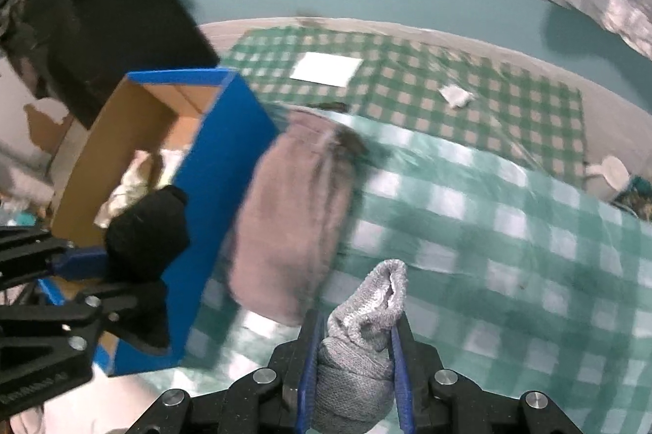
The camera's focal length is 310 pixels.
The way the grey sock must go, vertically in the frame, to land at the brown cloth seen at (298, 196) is up.
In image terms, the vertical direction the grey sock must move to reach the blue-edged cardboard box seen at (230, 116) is up.
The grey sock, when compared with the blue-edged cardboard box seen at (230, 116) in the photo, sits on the right.
